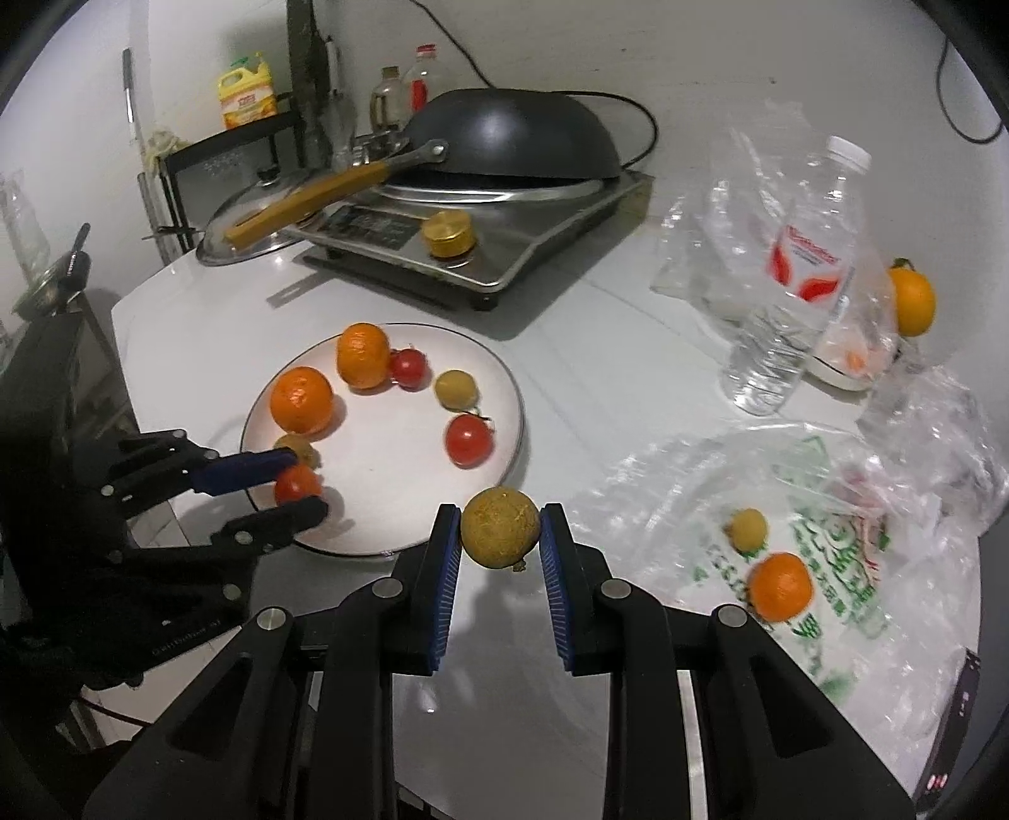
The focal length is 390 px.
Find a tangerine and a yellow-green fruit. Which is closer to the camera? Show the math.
Tangerine: pixel (303, 394), depth ≈ 21.4 cm
Yellow-green fruit: pixel (499, 528), depth ≈ 10.8 cm
Depths: 10.8 < 21.4
Closer: yellow-green fruit
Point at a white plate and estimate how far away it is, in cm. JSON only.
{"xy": [386, 474], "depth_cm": 22.1}
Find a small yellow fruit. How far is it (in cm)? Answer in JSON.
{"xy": [748, 528], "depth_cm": 18.5}
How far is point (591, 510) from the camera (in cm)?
20.8
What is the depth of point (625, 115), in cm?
44.7
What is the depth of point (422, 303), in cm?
35.0
